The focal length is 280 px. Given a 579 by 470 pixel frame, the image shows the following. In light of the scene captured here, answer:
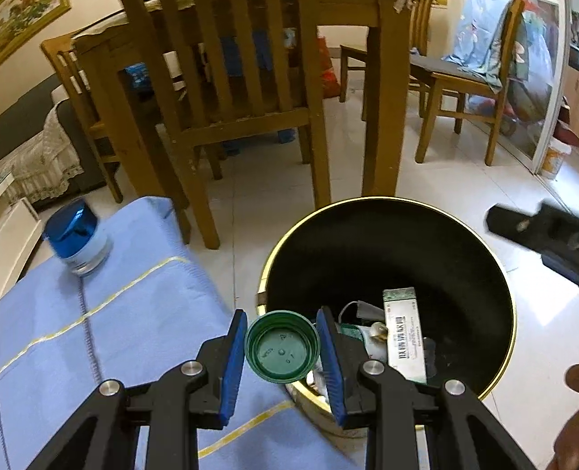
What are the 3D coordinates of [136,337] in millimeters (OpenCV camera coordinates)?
(-116, 77, 175)

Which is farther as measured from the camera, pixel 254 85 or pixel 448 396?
pixel 254 85

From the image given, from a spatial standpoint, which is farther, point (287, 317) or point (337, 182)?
point (337, 182)

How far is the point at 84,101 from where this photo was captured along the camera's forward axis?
81.3cm

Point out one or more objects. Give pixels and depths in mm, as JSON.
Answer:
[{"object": "blue cloth", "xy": [99, 342], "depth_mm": 172}, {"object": "green cap", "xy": [282, 353], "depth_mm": 116}, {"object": "bin", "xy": [494, 265], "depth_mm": 219}, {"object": "jar", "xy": [77, 240], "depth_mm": 205}]

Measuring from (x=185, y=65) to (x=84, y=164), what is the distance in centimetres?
114.3

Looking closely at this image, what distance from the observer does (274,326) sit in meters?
0.12

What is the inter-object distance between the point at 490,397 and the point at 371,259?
0.52 metres

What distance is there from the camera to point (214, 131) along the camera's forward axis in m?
0.60

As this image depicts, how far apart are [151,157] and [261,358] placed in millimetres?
717

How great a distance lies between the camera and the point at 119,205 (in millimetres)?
1132

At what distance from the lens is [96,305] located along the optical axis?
198 millimetres

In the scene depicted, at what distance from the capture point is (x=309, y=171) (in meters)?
1.13

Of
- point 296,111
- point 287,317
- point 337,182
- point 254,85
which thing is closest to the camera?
point 287,317

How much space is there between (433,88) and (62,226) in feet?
3.89

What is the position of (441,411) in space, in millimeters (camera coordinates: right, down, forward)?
(45, 50, 59)

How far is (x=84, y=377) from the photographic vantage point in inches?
5.82

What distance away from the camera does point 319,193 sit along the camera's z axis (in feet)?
2.56
